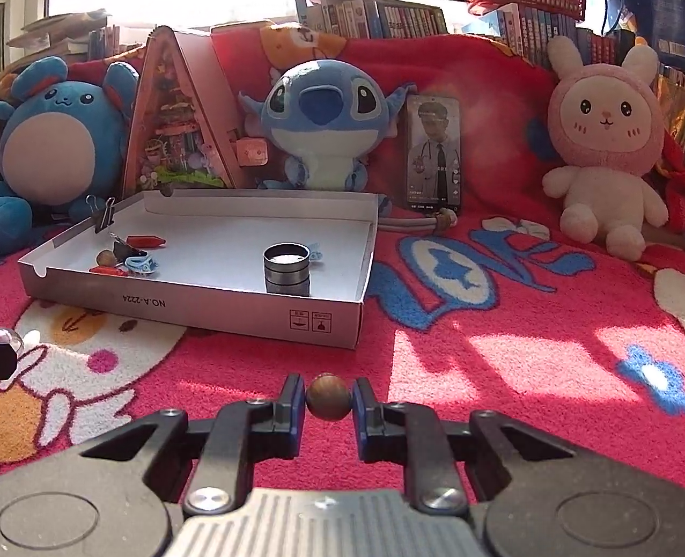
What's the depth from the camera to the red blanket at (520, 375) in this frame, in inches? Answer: ~8.8 inches
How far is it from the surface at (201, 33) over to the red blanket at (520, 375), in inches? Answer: ~20.7 inches
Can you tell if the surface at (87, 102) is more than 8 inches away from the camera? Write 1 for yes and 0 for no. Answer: 1
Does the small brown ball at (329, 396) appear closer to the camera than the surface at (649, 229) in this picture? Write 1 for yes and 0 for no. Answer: 1
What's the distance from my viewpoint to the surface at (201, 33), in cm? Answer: ~43.3 centimetres
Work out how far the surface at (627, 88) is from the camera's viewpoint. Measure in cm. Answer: ~35.2 centimetres
